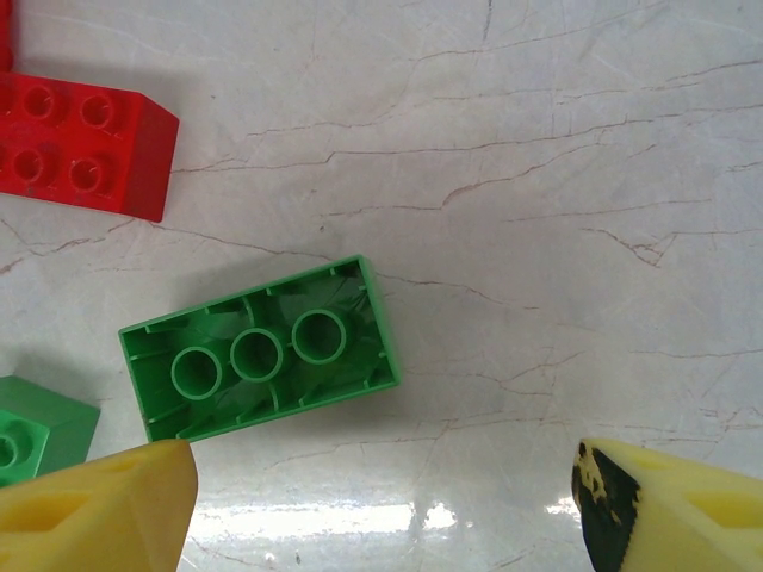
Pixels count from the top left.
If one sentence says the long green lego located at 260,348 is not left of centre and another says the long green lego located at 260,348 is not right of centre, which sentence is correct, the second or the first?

The second

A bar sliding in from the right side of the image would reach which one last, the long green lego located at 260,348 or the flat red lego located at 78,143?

The flat red lego

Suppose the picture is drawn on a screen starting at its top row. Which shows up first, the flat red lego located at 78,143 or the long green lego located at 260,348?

The flat red lego

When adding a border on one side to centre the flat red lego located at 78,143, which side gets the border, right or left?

Left

